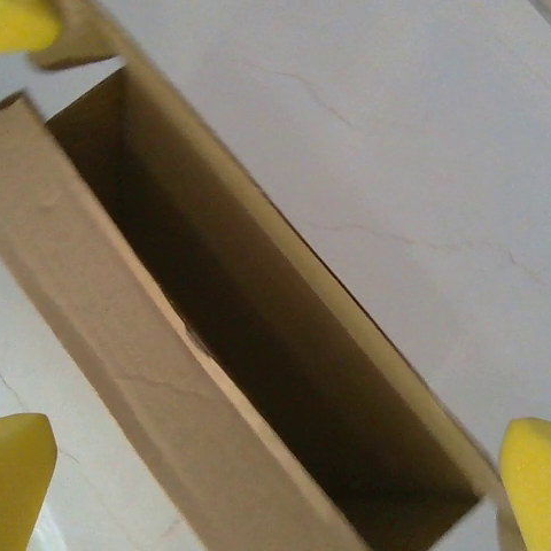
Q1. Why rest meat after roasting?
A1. Resting lets the juices settle, so less runs out when the meat is cut.

Q2. How far is the paper box at [101, 332] from the end effector fingertips? Reply in plain English.
A2. Distance from the fingertips to the paper box at [101, 332]: 11.2 centimetres.

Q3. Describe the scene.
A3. An open cardboard box with nothing visible inside lies diagonally across the view. It rests on a pale, glossy surface with thin, vein-like lines. Yellow gripper tips show at the left and right edges.

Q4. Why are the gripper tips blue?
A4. They're yellow, not blue.

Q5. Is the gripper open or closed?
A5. Open.

